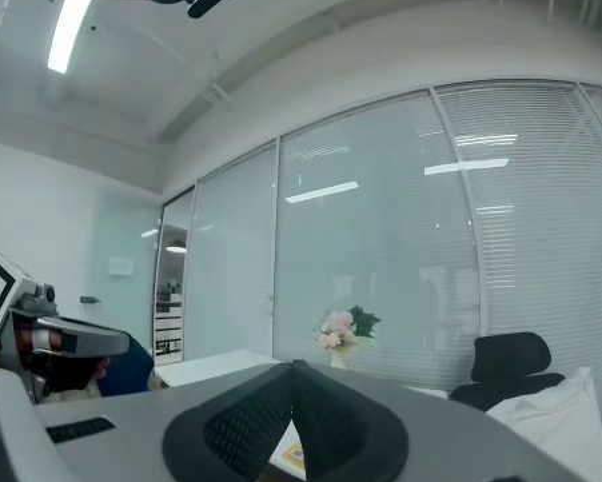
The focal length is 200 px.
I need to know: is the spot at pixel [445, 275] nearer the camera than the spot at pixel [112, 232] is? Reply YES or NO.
YES
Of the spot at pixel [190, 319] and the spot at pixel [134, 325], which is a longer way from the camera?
The spot at pixel [134, 325]
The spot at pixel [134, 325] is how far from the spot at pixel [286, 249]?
2.17 metres
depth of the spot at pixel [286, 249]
1.20 metres
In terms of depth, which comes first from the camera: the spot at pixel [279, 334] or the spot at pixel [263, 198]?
The spot at pixel [279, 334]
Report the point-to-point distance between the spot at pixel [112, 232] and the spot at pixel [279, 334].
2.28 metres
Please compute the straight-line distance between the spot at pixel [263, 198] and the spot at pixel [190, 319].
1.22 metres
